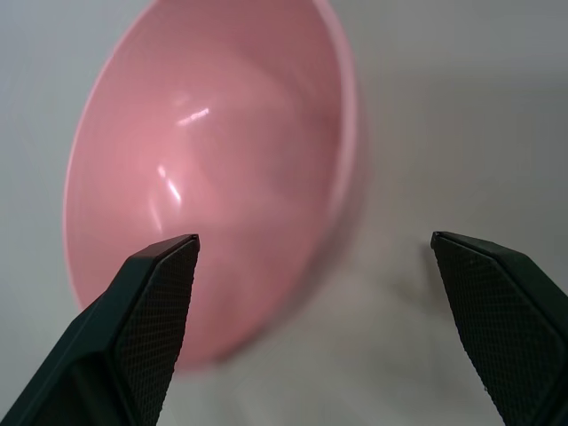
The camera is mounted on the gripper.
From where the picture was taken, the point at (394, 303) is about 12cm away.
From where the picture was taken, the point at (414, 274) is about 12cm away.
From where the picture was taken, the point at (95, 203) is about 17cm away.
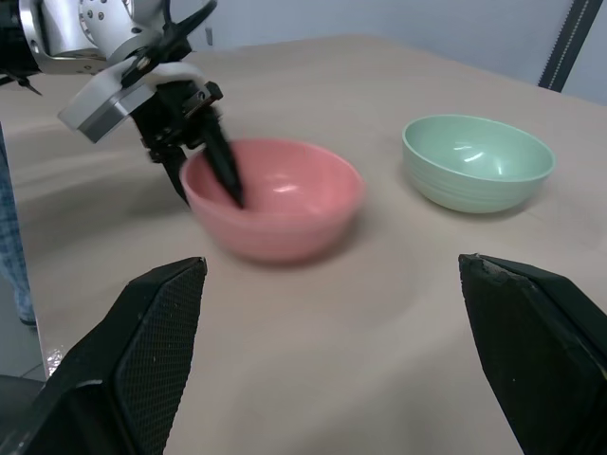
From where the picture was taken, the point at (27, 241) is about 29cm away.
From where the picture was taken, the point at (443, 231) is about 32cm away.
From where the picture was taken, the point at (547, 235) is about 32cm away.
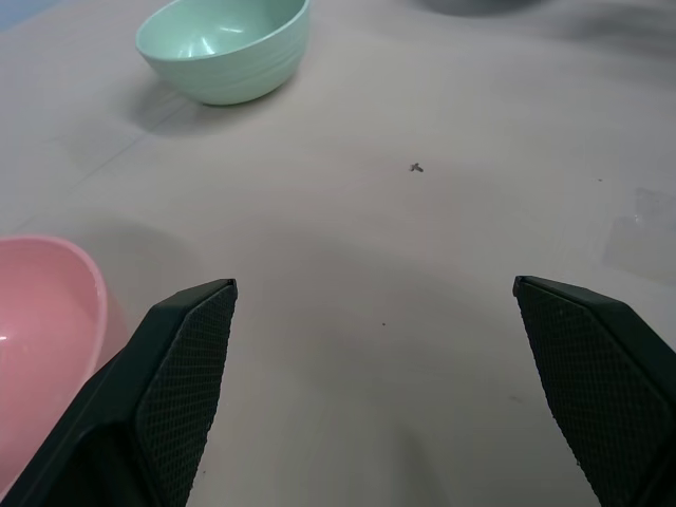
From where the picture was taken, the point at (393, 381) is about 16cm away.
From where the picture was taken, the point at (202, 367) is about 8cm away.
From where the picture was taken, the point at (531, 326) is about 10cm away.
